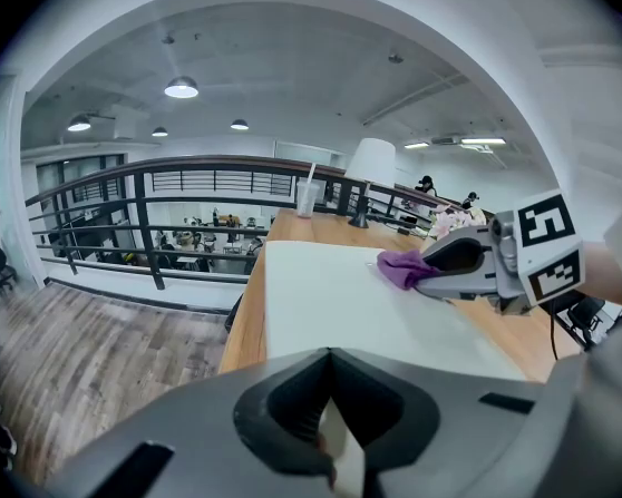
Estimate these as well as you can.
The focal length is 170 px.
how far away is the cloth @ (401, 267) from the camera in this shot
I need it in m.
0.206 metres.
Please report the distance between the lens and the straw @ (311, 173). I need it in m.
0.648 metres.
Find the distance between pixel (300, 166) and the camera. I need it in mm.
828 millimetres.
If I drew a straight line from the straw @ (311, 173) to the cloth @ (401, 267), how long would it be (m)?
0.564 metres.
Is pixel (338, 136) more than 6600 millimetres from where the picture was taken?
No.
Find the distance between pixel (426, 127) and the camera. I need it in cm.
383.4 centimetres.
